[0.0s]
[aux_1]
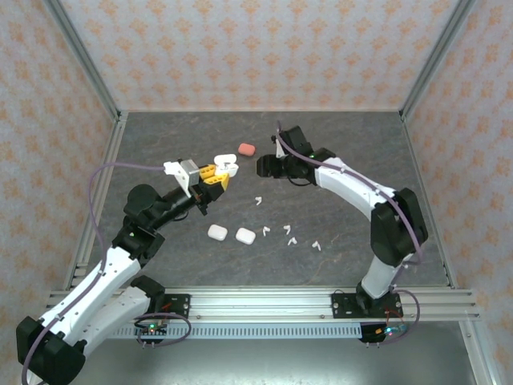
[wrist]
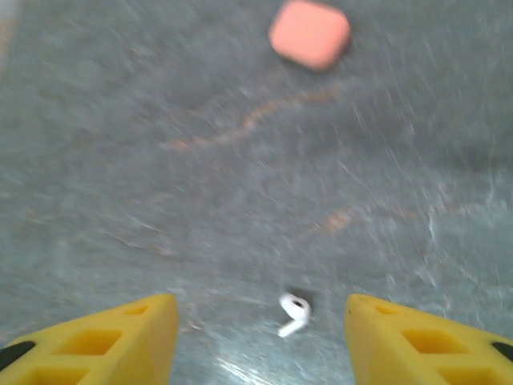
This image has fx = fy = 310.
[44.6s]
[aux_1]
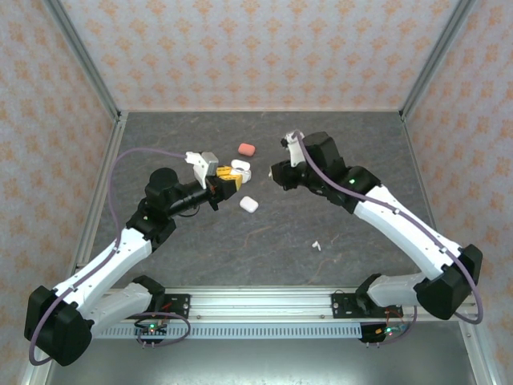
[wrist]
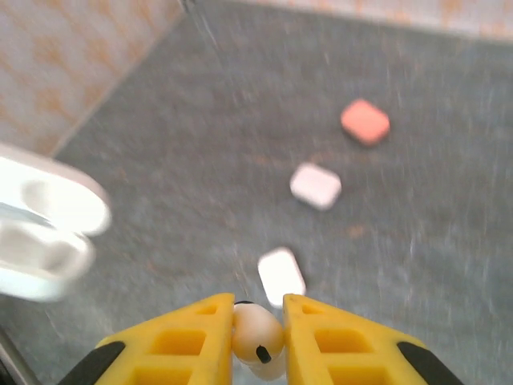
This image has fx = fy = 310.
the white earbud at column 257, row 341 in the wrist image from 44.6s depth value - 80 mm
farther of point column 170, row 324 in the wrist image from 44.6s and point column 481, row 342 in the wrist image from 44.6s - point column 481, row 342 in the wrist image from 44.6s
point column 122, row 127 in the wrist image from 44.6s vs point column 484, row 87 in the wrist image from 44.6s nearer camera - point column 484, row 87 in the wrist image from 44.6s
